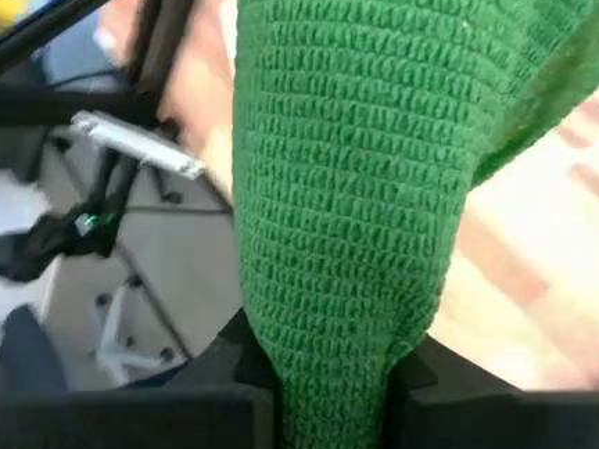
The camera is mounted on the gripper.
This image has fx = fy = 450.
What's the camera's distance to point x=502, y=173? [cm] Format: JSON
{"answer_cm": 31.7}
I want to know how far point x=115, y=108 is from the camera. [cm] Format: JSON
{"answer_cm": 51.7}
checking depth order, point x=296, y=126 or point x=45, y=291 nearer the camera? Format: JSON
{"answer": "point x=296, y=126"}
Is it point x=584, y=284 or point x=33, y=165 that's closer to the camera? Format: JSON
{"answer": "point x=584, y=284"}
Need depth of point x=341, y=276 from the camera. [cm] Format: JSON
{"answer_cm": 6.6}
